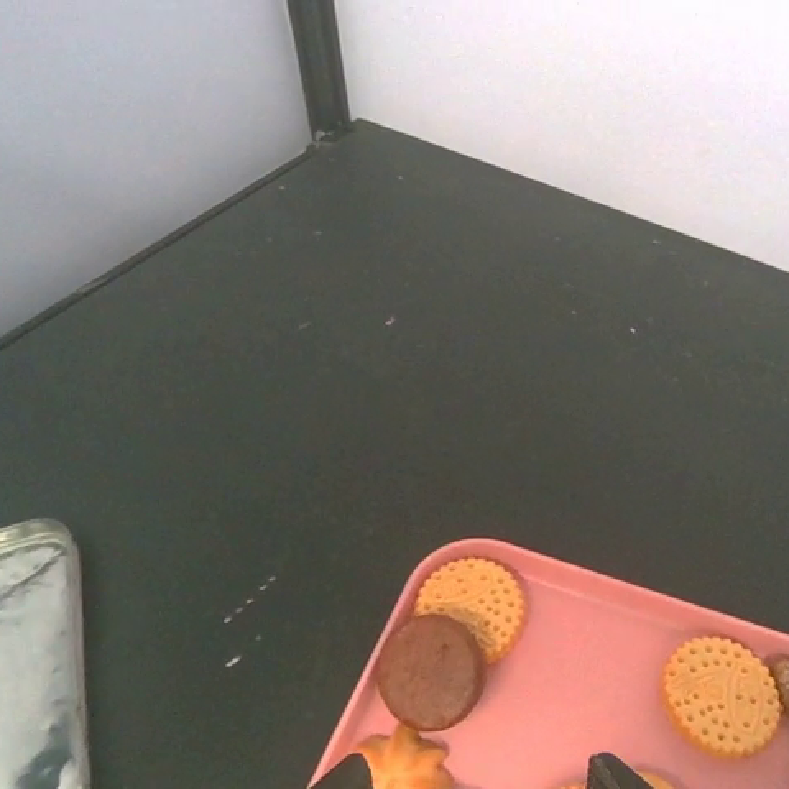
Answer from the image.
<question>If the orange cookie located at (719, 682) drifted to the right in the image, would it gain clearance from the dark brown cookie located at (429, 669)?</question>
<answer>Yes</answer>
<question>Suppose a robot labels objects in order along a horizontal pass, and the dark brown cookie located at (429, 669) gets an earlier label than the orange cookie located at (719, 682). Did it start at the left or right?</question>
<answer>Left</answer>
<question>Sorting detections by x descending, would the pink tray located at (559, 714) come before or after an object sitting exactly at the image centre?</question>
<answer>Before</answer>
